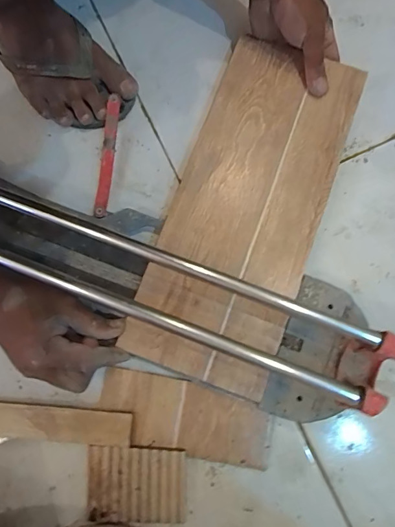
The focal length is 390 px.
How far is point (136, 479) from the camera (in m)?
0.395
